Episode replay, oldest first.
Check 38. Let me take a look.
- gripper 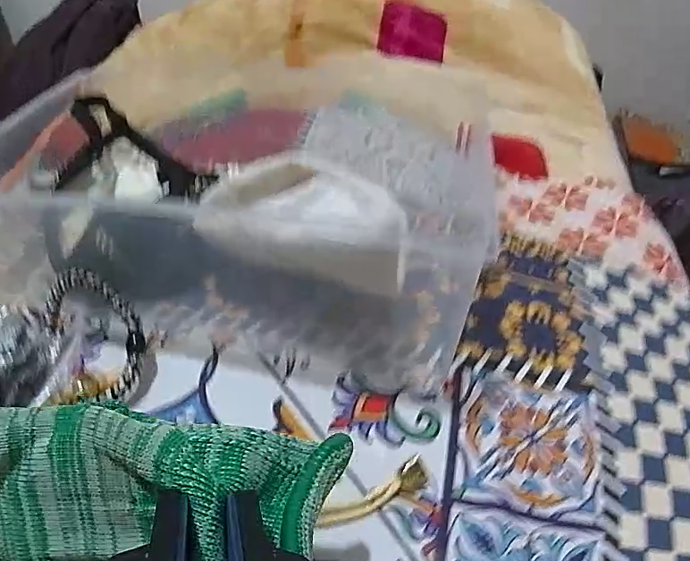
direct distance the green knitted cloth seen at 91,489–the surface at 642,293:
29.4 centimetres.
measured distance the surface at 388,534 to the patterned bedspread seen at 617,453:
10.9 centimetres.
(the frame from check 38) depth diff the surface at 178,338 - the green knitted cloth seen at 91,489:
12.7 centimetres.
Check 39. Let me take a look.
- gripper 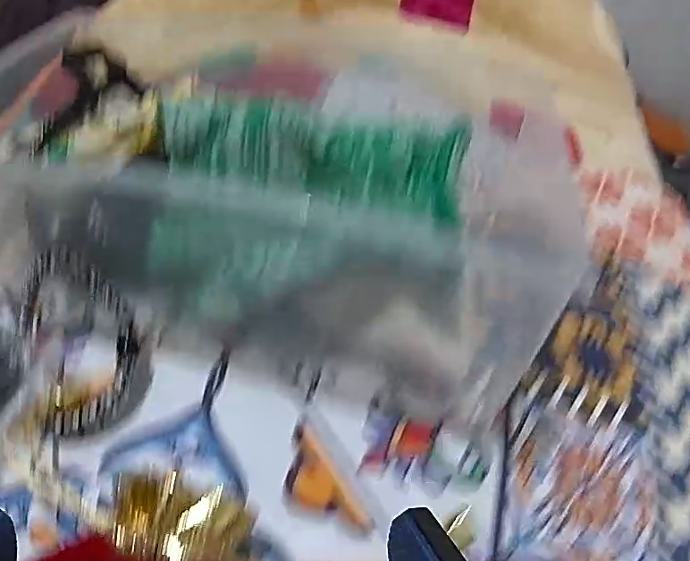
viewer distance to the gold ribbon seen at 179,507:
12.5 centimetres.
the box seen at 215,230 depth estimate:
15.3 centimetres.
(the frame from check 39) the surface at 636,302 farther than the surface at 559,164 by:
6.3 centimetres.
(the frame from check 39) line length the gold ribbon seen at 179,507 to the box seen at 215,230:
7.7 centimetres.
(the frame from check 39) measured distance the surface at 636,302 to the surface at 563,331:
5.7 centimetres.
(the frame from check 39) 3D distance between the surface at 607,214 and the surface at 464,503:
30.6 centimetres.
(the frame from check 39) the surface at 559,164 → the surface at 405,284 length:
8.0 centimetres.
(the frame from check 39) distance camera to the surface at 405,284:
15.1 centimetres.
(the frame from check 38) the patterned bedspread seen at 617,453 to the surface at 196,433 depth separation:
8.9 centimetres.
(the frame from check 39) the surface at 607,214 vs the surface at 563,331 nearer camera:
The surface at 563,331.
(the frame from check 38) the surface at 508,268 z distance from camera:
29.1 centimetres.
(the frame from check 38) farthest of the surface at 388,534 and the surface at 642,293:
The surface at 642,293.
